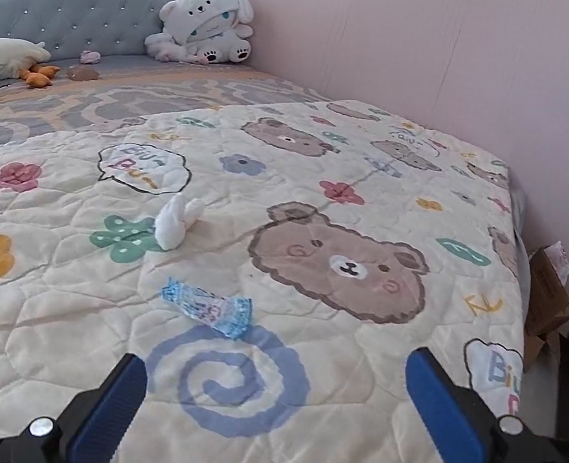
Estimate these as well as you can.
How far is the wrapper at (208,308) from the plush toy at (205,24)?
I'd say 2.049 m.
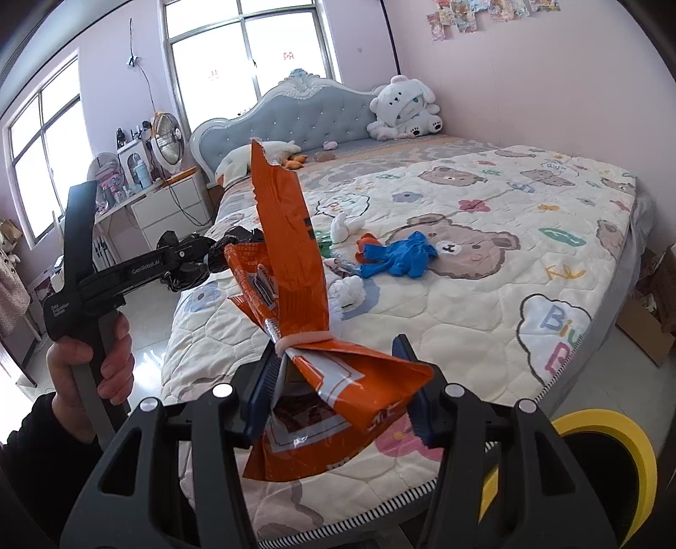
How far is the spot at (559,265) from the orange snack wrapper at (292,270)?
I'd say 0.428 m.
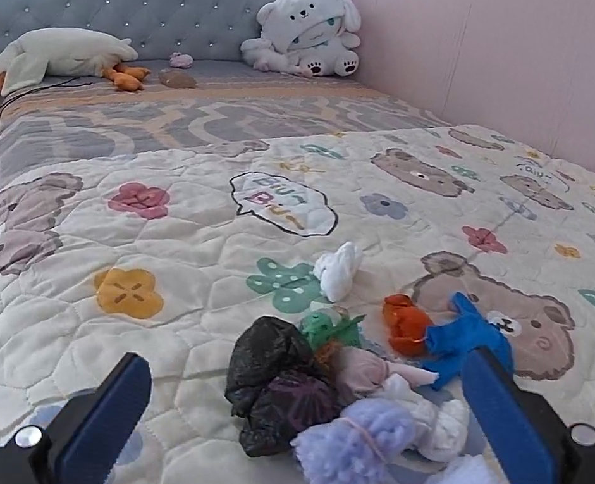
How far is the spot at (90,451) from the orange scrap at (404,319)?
I'd say 0.312 m.
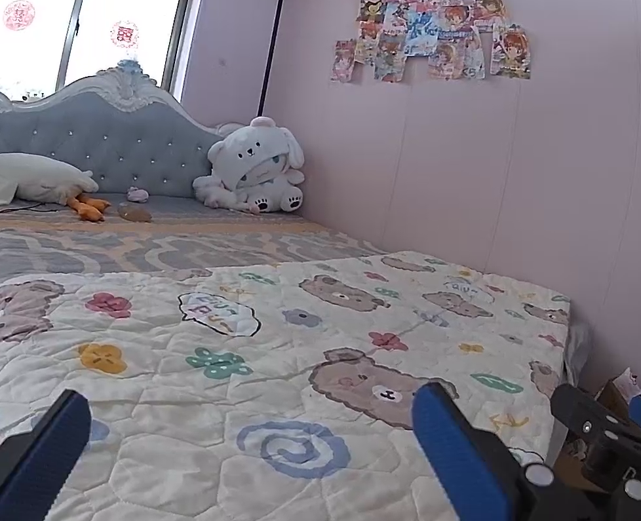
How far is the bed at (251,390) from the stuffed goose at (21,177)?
I'd say 1.585 m.
